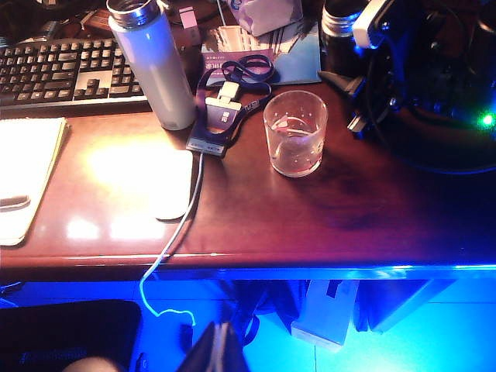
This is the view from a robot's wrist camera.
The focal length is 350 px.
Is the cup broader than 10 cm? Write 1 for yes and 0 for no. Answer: 0
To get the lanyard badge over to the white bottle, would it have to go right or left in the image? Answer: left
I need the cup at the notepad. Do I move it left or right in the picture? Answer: left
